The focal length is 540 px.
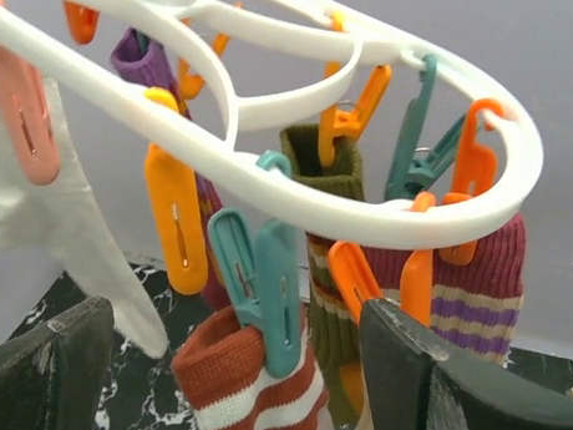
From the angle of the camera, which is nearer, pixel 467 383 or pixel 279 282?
pixel 467 383

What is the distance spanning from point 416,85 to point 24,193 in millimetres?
366

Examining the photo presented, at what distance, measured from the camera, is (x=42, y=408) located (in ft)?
0.319

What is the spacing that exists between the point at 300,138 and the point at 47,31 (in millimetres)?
468

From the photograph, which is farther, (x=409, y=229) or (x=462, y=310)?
(x=462, y=310)

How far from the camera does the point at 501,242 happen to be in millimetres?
242

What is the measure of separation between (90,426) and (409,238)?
10.1 centimetres

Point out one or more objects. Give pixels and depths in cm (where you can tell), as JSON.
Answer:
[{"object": "olive sock", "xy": [338, 168], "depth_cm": 25.7}, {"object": "teal peg", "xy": [260, 269], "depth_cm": 17.2}, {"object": "white sock", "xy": [19, 207], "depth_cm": 31.9}, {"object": "orange-striped cuff", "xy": [268, 403], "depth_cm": 18.3}, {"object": "hanger", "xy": [293, 207]}]

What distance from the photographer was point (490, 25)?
476 millimetres

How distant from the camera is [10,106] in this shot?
20.9 cm

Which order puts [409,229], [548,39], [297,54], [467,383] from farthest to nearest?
[548,39], [297,54], [409,229], [467,383]

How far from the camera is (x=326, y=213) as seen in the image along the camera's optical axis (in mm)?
157

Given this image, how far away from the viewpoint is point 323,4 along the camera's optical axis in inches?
9.44

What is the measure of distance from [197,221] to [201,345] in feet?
0.135

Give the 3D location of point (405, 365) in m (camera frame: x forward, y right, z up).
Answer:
(0.104, 0.023, -0.029)

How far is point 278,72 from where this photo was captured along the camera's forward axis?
56.6 cm

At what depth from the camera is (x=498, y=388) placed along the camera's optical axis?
0.266 feet

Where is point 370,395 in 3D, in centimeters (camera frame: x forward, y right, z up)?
(13.3, 2.1, -4.5)
